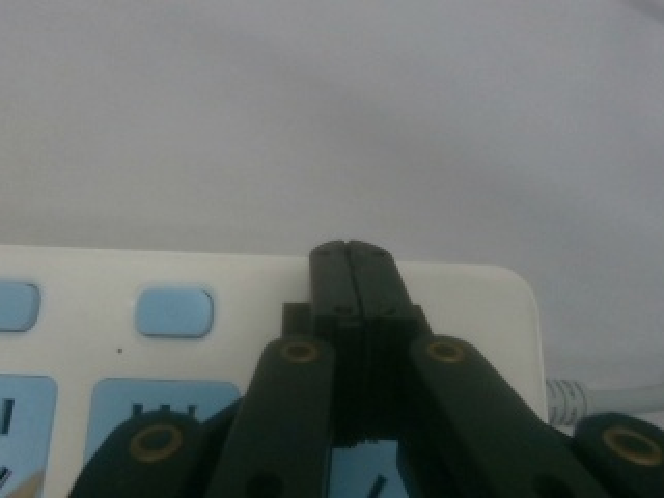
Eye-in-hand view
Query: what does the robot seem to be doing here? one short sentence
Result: It seems to be reaching with closed fingers to press a switch on the power strip.
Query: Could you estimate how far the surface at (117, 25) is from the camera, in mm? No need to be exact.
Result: 155
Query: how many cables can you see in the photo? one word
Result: One
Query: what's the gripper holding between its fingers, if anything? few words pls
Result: nothing, fingers are closed
